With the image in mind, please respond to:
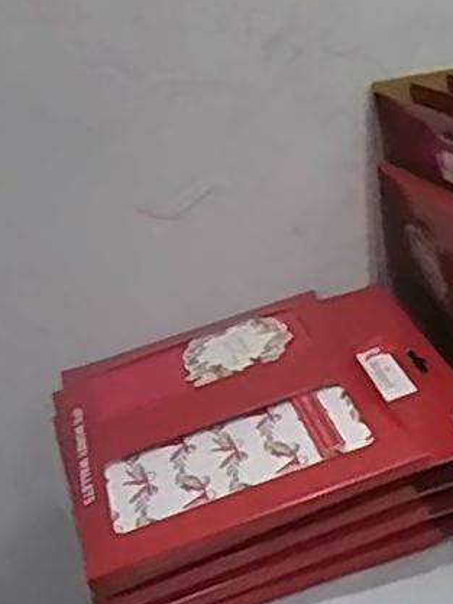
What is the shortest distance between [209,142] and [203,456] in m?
0.215

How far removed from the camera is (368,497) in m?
0.493

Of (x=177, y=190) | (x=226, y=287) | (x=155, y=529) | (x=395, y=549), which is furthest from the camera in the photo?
(x=226, y=287)

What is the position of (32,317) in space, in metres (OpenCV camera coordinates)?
(-0.145, 0.012, 0.671)

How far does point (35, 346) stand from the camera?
2.298 ft

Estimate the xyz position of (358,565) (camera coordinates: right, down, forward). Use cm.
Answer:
(7.7, 15.5, 52.1)

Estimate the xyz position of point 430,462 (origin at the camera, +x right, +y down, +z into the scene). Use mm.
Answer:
(110, 86, 475)

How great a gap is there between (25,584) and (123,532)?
0.852ft

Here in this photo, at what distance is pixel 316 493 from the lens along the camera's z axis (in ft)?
1.532

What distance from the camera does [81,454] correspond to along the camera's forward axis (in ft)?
1.729

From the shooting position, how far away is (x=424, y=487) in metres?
0.504

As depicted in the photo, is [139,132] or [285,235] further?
[285,235]

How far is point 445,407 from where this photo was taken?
50.9 centimetres

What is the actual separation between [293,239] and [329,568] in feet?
0.811

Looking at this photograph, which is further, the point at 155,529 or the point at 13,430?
the point at 13,430

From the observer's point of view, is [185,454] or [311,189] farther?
[311,189]

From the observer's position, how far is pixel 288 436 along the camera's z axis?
0.503 meters

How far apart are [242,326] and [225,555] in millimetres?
168

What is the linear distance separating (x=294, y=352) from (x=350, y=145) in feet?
0.549

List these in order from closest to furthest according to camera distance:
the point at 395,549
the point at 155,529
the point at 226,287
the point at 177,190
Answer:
the point at 155,529, the point at 395,549, the point at 177,190, the point at 226,287

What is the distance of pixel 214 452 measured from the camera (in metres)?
0.500

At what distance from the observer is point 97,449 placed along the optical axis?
523 millimetres

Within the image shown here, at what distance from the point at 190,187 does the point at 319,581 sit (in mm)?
270
